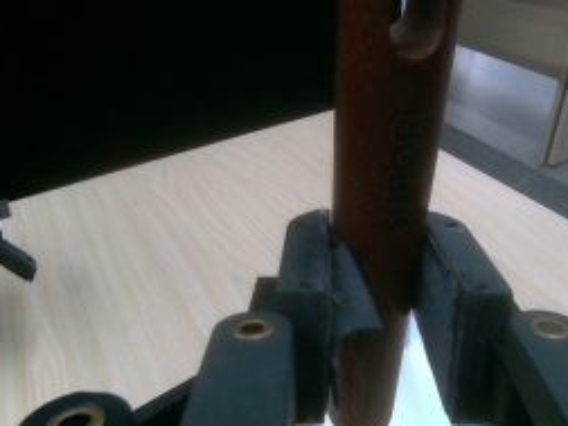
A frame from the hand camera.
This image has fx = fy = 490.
In this image, the depth of the point at 228,244 is roughly 21.3 inches.
Measured from the camera, the point at 508,91 is 78.1 inches away.
Compared with the point at 222,244, the point at 490,80 is farther from the lens by 59.5 inches.
Relative to the camera, the point at 501,32 sits at a depth of 65.6 inches.
From the camera's viewpoint, the closer of the point at 404,233 and the point at 30,267 is the point at 404,233.
